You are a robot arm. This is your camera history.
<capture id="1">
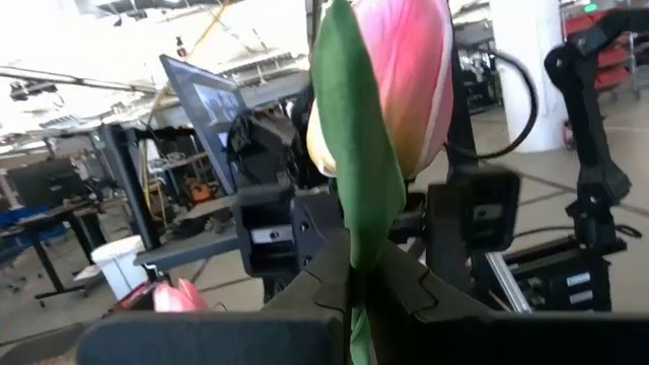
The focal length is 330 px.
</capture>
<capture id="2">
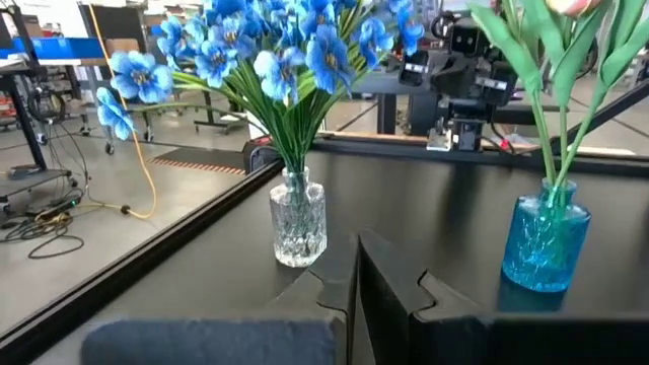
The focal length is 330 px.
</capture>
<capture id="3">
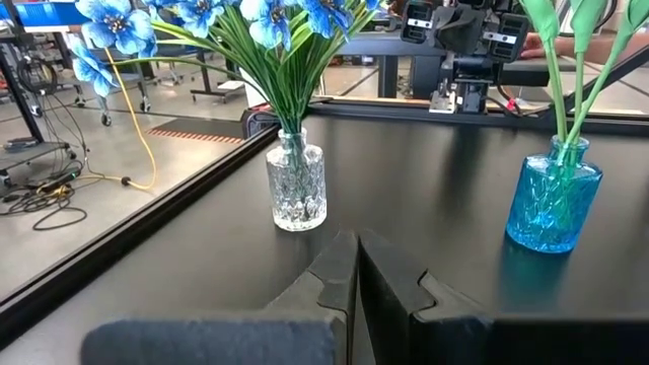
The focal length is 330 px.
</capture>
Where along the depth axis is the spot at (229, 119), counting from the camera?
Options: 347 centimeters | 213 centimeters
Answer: 347 centimeters
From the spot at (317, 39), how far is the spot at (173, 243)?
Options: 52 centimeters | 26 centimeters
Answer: 26 centimeters
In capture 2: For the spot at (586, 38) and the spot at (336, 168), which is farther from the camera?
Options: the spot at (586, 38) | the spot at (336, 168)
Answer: the spot at (336, 168)
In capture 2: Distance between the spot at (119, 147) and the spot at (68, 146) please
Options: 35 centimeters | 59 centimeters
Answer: 59 centimeters
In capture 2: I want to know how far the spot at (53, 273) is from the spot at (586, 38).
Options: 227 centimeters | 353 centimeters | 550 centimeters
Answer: 227 centimeters
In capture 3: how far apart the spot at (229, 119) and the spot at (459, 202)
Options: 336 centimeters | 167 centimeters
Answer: 336 centimeters
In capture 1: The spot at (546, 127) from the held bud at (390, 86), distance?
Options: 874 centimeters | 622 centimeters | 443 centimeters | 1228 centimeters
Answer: 443 centimeters
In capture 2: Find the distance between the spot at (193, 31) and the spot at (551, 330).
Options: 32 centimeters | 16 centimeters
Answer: 32 centimeters
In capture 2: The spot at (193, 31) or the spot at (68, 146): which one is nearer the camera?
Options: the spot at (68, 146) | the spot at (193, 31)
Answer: the spot at (193, 31)
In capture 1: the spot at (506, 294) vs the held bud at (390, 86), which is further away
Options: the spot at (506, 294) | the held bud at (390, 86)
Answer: the spot at (506, 294)
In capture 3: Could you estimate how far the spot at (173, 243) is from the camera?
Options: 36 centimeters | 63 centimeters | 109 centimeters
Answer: 36 centimeters
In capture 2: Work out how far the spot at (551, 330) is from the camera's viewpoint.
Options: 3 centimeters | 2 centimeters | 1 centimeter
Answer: 3 centimeters
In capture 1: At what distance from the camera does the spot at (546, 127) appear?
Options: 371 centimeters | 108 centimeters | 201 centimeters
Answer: 371 centimeters
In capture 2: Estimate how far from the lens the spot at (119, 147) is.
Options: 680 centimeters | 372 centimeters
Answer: 372 centimeters
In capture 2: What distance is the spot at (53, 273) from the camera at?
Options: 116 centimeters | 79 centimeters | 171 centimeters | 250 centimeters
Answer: 171 centimeters
